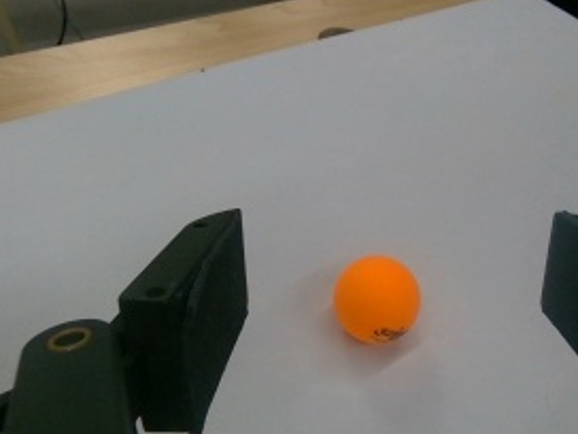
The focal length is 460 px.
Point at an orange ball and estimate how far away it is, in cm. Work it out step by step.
Position in the image: (377, 292)
Endpoints: (346, 269), (407, 329)
Size in the image = sqrt((407 - 346)**2 + (329 - 269)**2) = 86 px
True size ~ 3.7 cm
Distance = focal length * true size / size in the image = 460 * 3.7 / 86 = 19.8 cm
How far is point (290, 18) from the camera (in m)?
0.443
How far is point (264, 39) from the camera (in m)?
0.414
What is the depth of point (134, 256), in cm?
23.2
